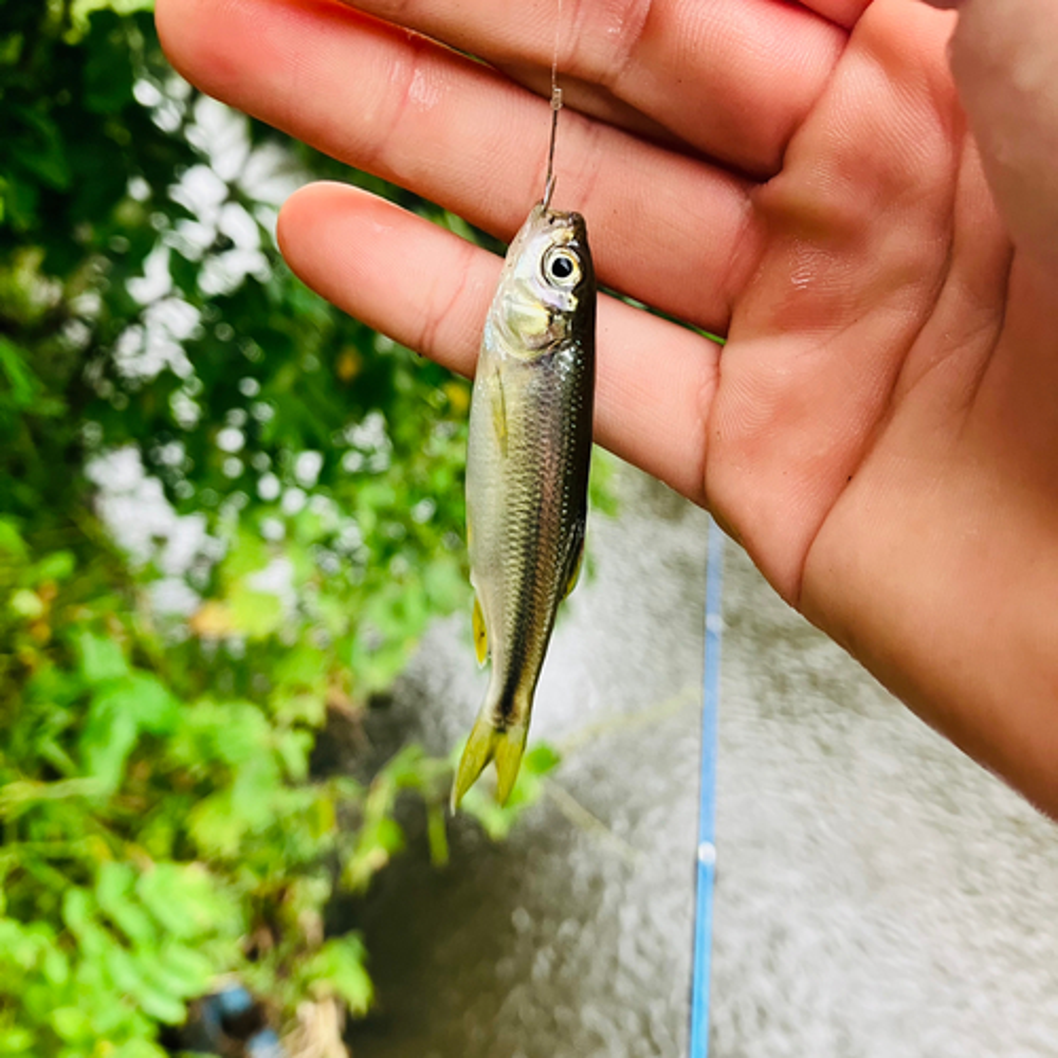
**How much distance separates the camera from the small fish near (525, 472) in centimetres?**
14.4 cm

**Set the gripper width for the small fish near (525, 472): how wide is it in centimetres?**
1.5 cm

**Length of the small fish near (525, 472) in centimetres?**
7.9 cm

